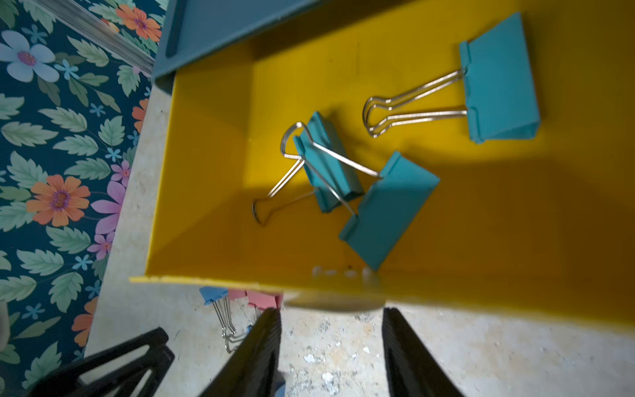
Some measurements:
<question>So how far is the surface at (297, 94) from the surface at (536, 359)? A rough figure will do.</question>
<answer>~291 millimeters.</answer>
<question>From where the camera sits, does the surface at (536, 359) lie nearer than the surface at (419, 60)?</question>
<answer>No.</answer>
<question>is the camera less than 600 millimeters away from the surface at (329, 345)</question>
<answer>Yes.</answer>
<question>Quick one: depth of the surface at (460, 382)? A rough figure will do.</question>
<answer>~216 millimeters.</answer>
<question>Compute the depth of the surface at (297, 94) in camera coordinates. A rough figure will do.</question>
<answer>~143 millimeters.</answer>
